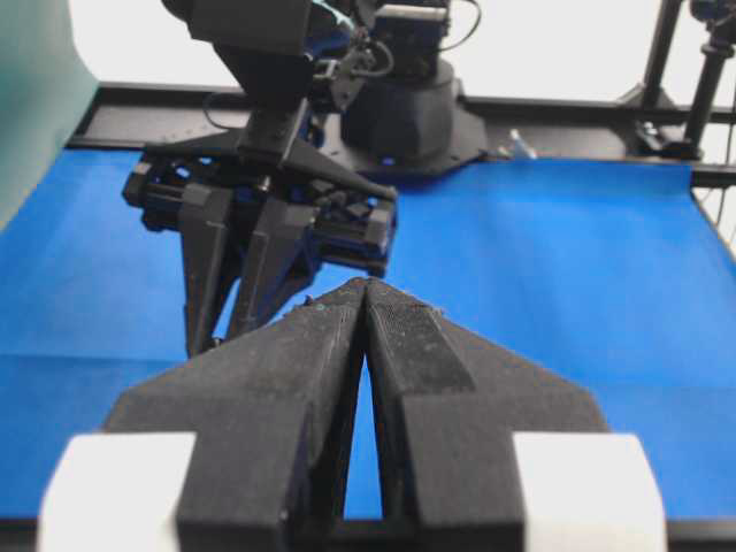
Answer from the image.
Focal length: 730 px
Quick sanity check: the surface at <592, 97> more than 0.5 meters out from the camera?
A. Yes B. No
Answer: A. Yes
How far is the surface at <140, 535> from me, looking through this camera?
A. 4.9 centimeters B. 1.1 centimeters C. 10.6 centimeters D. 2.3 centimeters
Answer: A. 4.9 centimeters
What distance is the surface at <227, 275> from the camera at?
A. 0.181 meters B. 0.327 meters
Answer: B. 0.327 meters
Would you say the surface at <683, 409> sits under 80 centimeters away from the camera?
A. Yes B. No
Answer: A. Yes
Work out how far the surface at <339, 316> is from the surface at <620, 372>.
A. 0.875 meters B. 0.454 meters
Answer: B. 0.454 meters
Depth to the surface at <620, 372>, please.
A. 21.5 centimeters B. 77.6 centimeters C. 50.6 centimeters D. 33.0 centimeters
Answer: C. 50.6 centimeters
